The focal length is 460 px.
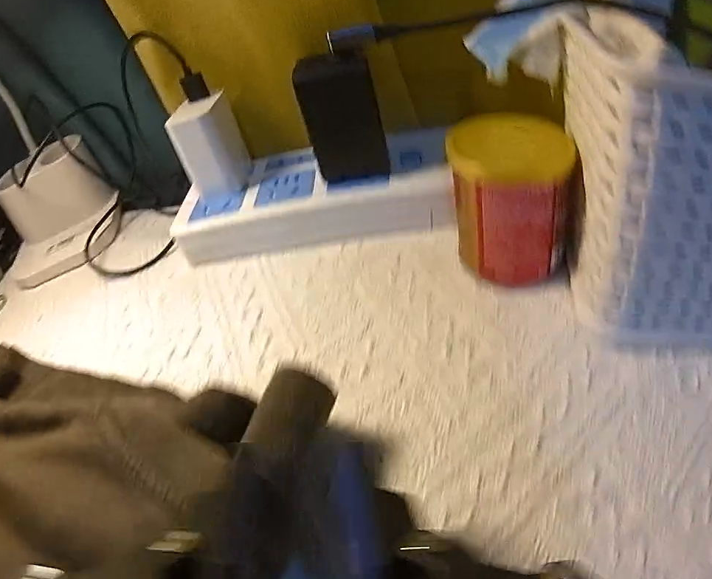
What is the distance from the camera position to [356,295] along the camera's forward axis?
0.702ft

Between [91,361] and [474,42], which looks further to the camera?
[91,361]

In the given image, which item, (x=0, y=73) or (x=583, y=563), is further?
(x=0, y=73)

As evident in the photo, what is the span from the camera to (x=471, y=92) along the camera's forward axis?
0.221 metres

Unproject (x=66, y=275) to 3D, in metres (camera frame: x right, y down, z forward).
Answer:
(-0.219, -0.016, 0.298)

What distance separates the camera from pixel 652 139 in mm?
101

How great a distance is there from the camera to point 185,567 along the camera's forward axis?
2.73 inches

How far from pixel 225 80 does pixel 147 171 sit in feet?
0.386

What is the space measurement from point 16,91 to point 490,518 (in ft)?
1.256

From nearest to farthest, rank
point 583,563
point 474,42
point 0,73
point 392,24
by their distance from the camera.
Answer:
point 583,563 < point 474,42 < point 392,24 < point 0,73

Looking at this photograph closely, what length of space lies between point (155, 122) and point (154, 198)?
0.073 m

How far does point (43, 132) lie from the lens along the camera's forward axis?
0.280m

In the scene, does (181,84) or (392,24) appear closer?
(392,24)

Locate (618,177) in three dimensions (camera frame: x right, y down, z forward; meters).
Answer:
(0.079, -0.035, 0.117)

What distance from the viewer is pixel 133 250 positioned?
0.298m

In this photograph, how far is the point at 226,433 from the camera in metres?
0.152

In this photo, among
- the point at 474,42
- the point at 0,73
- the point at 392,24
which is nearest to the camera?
the point at 474,42

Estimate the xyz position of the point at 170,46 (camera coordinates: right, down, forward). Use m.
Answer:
(-0.101, -0.144, 0.222)

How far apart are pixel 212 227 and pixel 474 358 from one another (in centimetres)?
15.5

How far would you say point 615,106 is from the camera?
106mm

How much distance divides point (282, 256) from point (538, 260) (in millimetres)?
135

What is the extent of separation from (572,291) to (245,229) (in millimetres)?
166

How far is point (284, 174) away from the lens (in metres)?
0.259
